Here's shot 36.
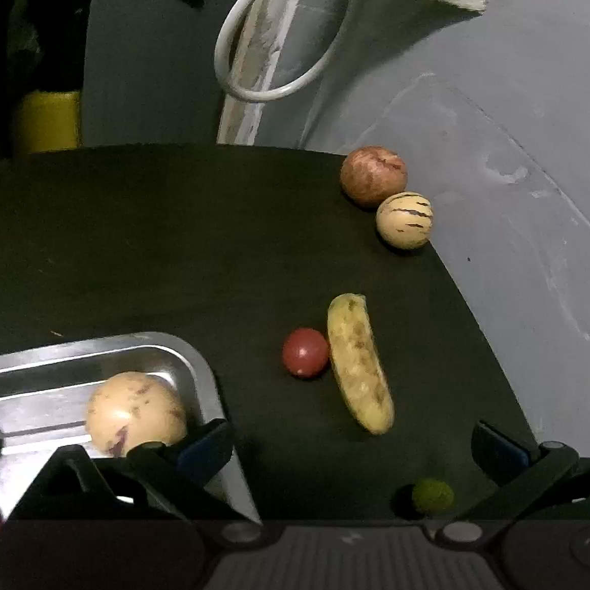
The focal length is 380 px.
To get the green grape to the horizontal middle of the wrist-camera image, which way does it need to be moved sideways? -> Left.
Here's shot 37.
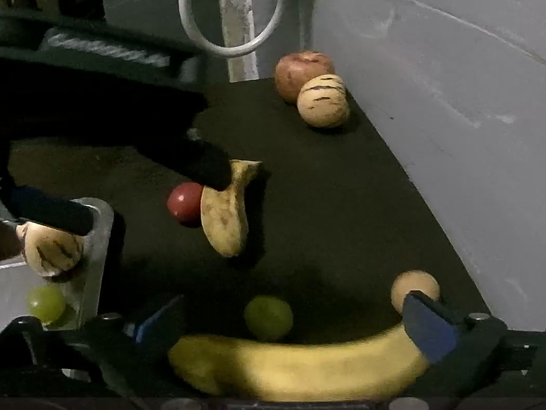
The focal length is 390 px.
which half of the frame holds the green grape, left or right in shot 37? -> Left.
